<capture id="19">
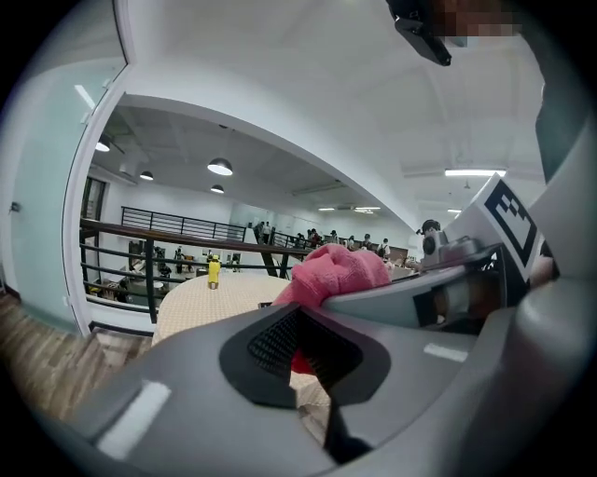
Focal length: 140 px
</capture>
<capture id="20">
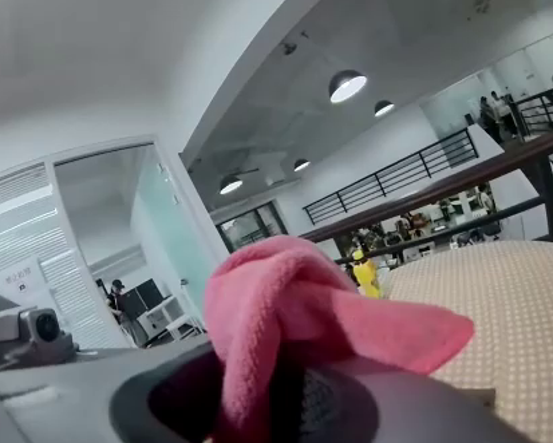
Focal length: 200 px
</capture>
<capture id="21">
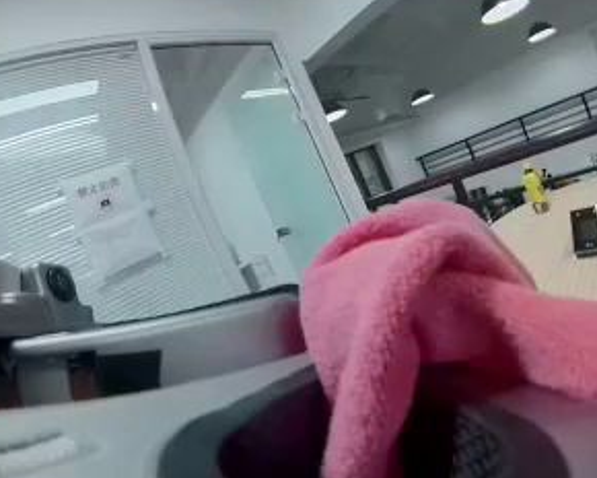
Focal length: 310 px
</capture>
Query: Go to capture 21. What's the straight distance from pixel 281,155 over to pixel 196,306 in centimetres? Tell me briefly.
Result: Roughly 154 centimetres in a straight line.
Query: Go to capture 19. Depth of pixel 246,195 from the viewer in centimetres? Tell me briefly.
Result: 720 centimetres.
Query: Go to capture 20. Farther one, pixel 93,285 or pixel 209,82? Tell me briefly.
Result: That's pixel 209,82.
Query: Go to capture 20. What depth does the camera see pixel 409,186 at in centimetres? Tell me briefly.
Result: The depth is 660 centimetres.
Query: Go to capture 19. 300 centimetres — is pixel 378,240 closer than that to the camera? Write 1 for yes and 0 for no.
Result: 0
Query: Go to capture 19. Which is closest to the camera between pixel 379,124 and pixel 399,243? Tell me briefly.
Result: Pixel 379,124.
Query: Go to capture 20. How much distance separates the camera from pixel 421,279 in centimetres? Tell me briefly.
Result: Roughly 69 centimetres.
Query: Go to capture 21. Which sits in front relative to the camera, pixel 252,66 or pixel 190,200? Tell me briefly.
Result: The nearer one is pixel 190,200.
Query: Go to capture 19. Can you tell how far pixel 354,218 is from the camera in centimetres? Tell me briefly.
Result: Around 739 centimetres.
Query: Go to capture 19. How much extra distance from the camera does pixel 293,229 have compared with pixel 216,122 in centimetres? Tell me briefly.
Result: Around 676 centimetres, I think.
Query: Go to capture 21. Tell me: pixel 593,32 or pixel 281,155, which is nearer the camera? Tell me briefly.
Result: Pixel 281,155 is the nearer one.
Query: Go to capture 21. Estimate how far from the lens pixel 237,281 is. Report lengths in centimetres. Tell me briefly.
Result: I'd say 189 centimetres.
